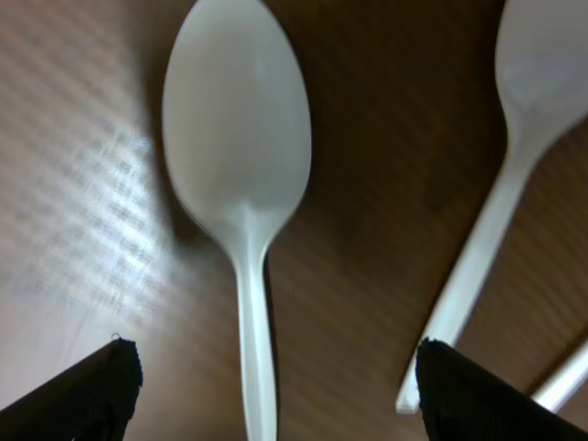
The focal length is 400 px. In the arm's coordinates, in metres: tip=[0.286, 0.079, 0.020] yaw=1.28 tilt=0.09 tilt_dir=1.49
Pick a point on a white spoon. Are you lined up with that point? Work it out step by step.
White spoon: at (237, 128)
Going straight down, the gripper lands at: (261, 284)
Offset right in the picture ≈ -0.006 m
Offset up in the picture ≈ 0.048 m
Picture right, in the arm's axes = (cos(yaw), sin(yaw)) = (cos(1.28), sin(1.28)) = (0.287, 0.958)
Picture up, in the arm's axes = (-sin(yaw), cos(yaw)) = (-0.958, 0.287)
Move = offset right * picture right + offset up * picture up = -0.006 * (0.287, 0.958) + 0.048 * (-0.958, 0.287) = (-0.048, 0.008) m
Goal = tip + move = (0.286, 0.079) + (-0.048, 0.008) = (0.238, 0.087) m
Distance to move = sqrt((-0.048)^2 + 0.008^2) = 0.049 m
Lined up (within 0.02 m)? 0.049 >= 0.02, so no
